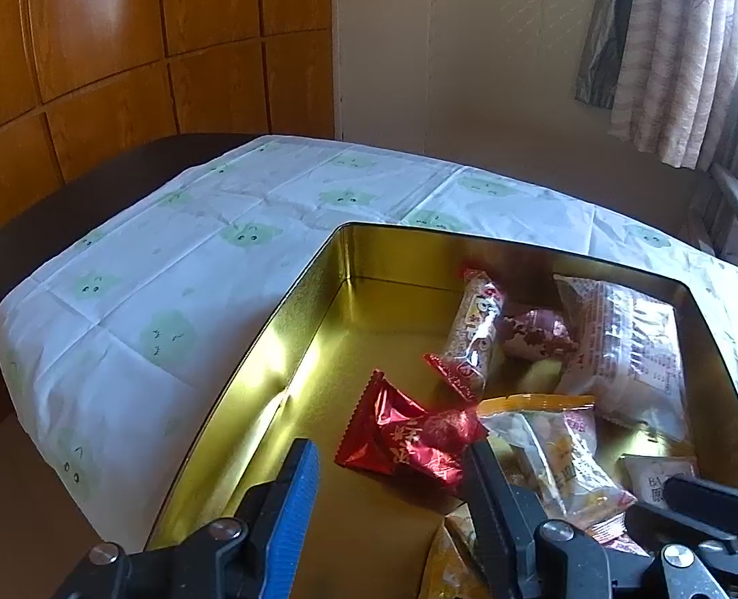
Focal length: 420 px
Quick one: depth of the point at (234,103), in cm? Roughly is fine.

123

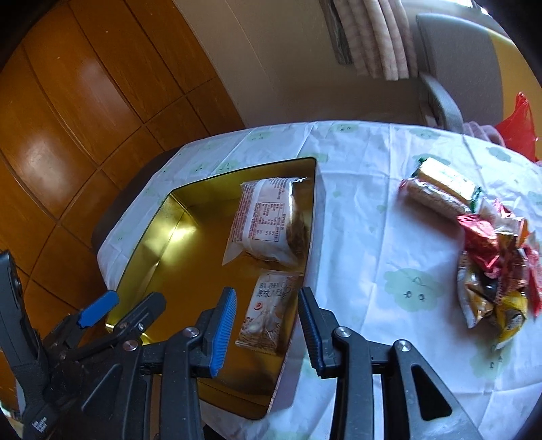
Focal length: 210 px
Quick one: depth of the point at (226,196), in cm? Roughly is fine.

35

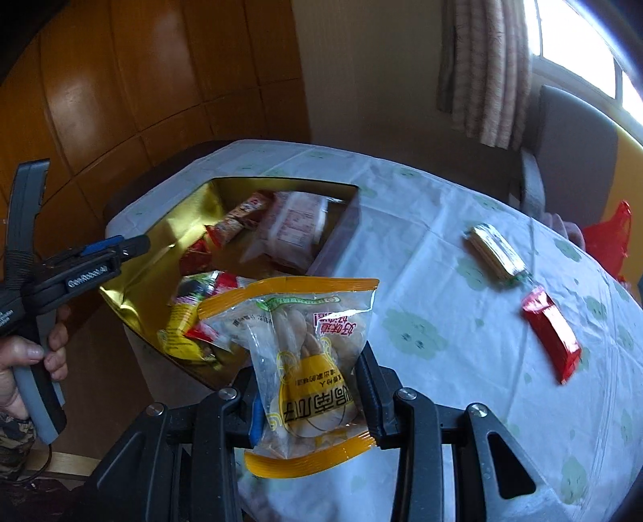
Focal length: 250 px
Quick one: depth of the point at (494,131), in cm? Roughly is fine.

64

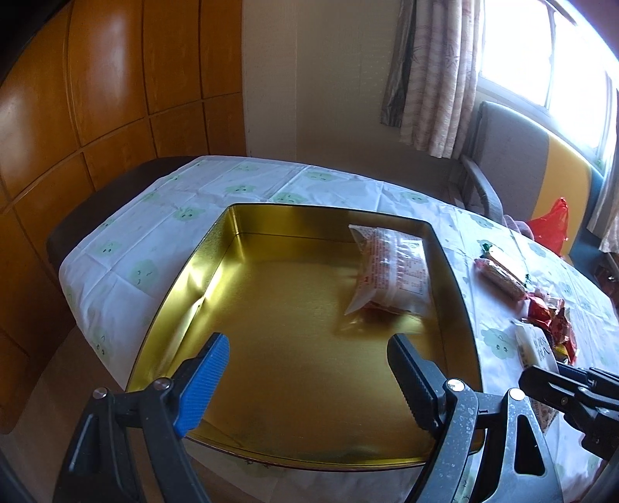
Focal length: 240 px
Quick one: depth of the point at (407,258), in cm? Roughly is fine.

23

